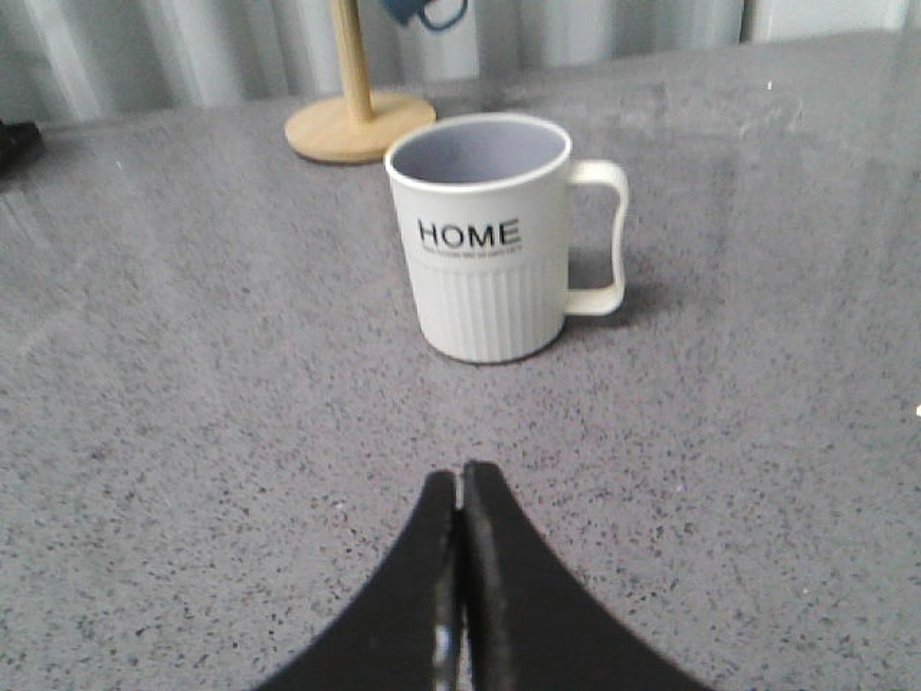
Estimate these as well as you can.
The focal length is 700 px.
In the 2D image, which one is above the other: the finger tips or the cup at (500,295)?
the cup at (500,295)
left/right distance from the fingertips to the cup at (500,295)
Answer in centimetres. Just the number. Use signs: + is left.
-1.6
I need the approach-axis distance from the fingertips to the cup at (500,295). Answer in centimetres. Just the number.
18.3
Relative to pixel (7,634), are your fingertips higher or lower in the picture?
higher
